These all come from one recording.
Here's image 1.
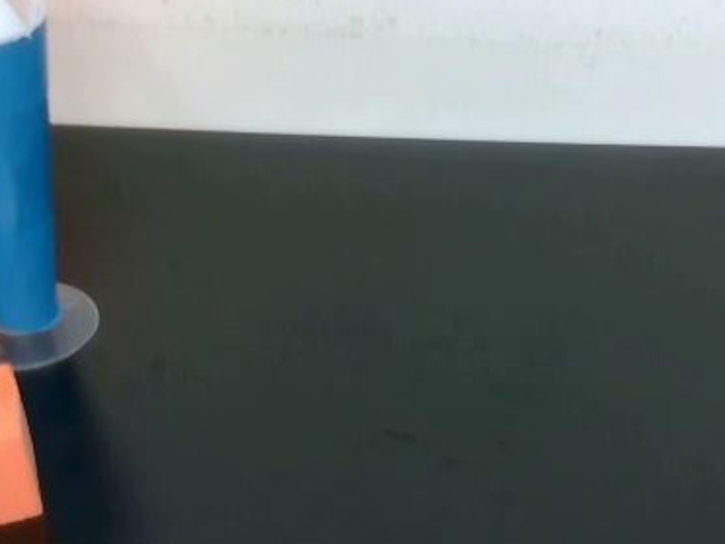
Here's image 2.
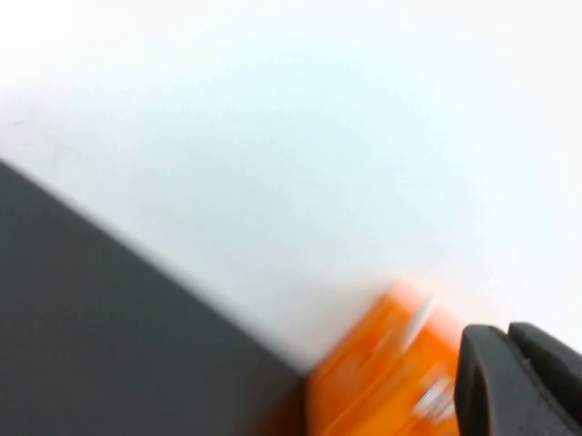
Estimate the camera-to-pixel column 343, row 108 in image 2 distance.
Around 0.429m
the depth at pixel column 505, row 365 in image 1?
Around 0.458m
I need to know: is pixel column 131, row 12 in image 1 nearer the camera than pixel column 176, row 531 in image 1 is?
Nope
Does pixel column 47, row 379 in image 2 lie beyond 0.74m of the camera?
Nope
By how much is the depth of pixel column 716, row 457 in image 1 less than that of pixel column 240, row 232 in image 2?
0.075m
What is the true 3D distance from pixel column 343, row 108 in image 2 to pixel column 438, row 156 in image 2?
Around 0.083m
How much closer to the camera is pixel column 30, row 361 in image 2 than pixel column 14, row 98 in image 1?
0.054m
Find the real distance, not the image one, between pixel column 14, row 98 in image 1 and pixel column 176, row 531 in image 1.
Around 0.151m
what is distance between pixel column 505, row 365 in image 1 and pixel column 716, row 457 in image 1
Around 0.088m
